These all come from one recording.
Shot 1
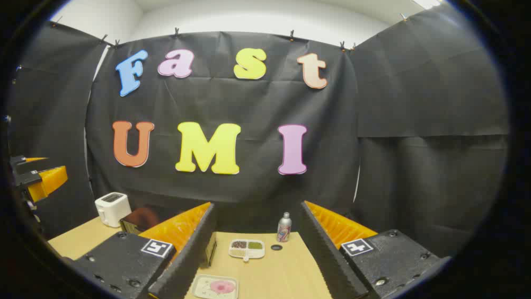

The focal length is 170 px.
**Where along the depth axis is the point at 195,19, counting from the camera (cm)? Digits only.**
94.9

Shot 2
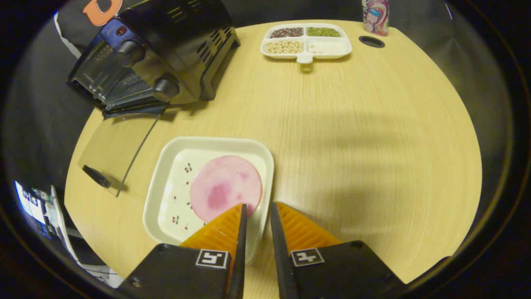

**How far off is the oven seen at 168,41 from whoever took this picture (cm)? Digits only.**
13.5

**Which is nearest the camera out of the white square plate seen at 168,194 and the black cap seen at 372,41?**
white square plate

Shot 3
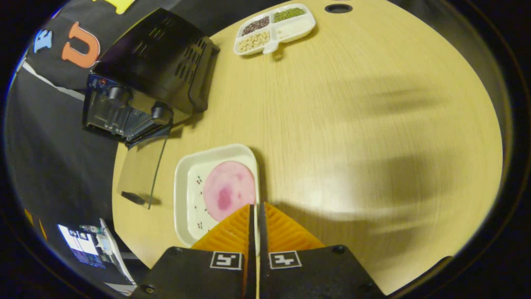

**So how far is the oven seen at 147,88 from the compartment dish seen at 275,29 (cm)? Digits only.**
22.9

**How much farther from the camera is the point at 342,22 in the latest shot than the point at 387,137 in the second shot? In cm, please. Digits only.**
2.4

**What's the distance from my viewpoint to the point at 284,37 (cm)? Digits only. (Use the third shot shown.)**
20.9

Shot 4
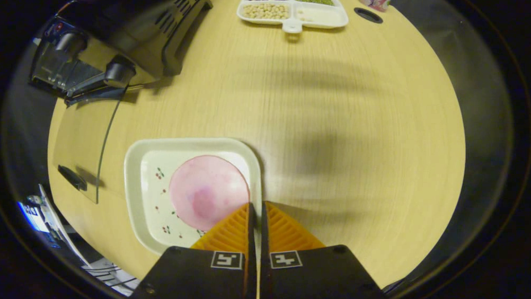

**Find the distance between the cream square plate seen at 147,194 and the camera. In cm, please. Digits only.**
15.7

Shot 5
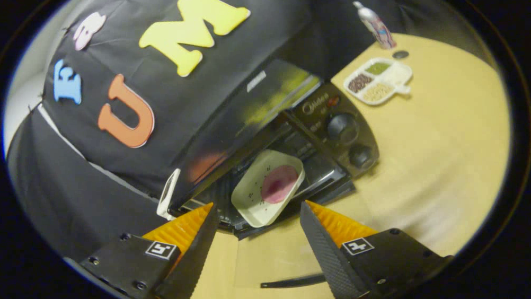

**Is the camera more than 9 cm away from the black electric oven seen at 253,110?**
Yes.

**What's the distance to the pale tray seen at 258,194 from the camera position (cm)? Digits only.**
31.6

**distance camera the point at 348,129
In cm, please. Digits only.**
17.0

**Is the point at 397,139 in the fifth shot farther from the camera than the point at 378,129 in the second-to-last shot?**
Yes.

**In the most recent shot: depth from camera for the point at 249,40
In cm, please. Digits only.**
44.8

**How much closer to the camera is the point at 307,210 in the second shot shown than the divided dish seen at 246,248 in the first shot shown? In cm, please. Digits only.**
52.6

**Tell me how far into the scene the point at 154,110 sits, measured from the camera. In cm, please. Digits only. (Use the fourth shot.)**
17.0

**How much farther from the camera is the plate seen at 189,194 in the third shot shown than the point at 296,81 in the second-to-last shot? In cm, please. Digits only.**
6.4

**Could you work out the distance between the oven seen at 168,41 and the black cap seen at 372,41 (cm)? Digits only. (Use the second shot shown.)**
36.0

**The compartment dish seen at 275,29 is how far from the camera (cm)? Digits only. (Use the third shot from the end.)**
22.2

